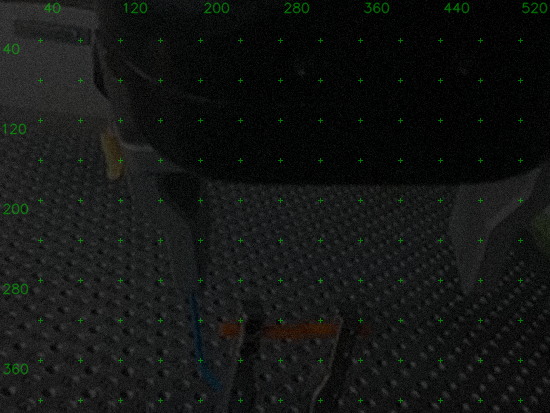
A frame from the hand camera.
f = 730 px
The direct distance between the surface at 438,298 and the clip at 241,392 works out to 39.6 cm.
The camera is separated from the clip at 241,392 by 18.5 cm.
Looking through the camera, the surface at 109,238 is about 55.2 cm away.
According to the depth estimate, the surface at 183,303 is 48.4 cm from the camera.
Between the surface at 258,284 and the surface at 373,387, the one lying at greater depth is the surface at 258,284.
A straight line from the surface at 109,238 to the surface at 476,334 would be 28.0 cm long.
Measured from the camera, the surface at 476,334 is 51.8 cm away.
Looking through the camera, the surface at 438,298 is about 55.7 cm away.
